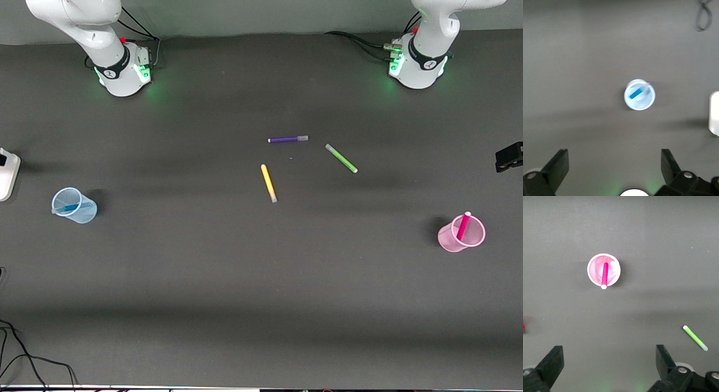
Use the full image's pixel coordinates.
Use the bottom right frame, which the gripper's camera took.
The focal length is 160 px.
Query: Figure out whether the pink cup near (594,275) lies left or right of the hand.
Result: left
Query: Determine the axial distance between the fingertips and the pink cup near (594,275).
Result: 0.326 m along the approach axis.
